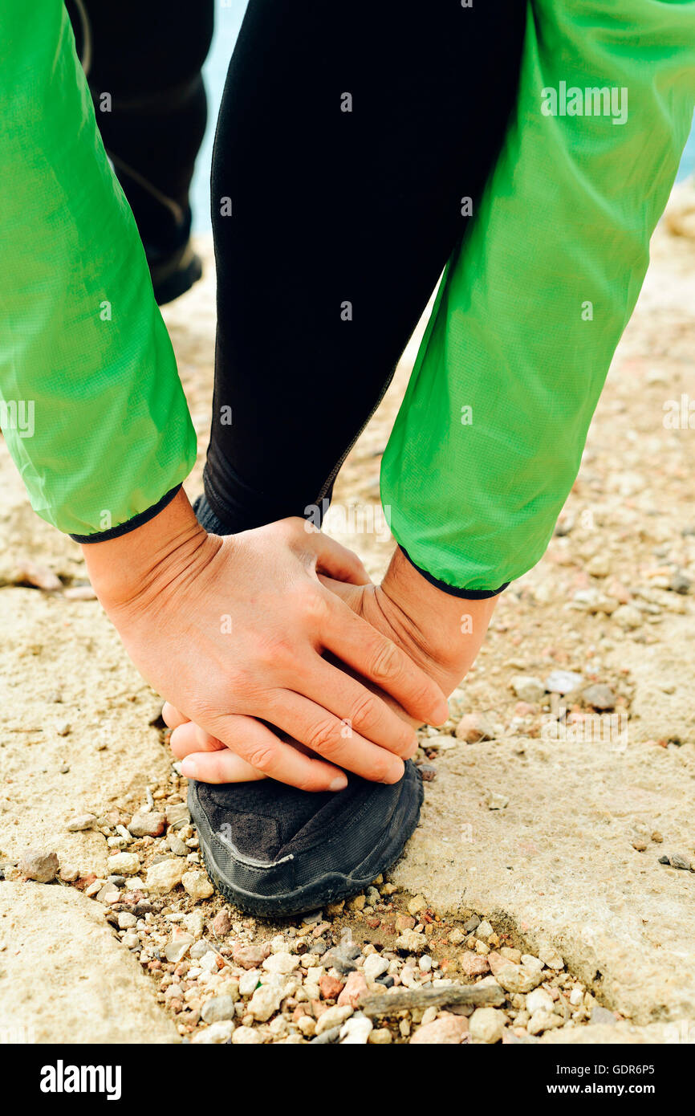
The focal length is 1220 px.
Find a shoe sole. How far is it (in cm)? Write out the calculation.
Location: (325, 881)
Edge pixels: (217, 889), (405, 845)
Span in pixels = √((405 - 217)² + (889 - 845)²) = 193 px
Actual span ≈ 9.0 cm
Depth = focal length · actual span / span in pixels = 1220 · 9.0 / 193 = 56.9 cm
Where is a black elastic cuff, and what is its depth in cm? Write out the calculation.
Location: (131, 521)
Edge pixels: (76, 541), (180, 488)
Span in pixels = √((180 - 76)² + (541 - 488)²) = 117 px
Actual span ≈ 5.3 cm
Depth = focal length · actual span / span in pixels = 1220 · 5.3 / 117 = 55.3 cm
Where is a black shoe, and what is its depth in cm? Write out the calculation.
Location: (300, 839)
Edge pixels: (202, 850), (416, 824)
Span in pixels = √((416 - 202)² + (850 - 824)²) = 216 px
Actual span ≈ 10.3 cm
Depth = focal length · actual span / span in pixels = 1220 · 10.3 / 216 = 58.2 cm
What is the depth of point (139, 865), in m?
0.604
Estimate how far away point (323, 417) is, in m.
0.601
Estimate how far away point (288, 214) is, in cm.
55.2
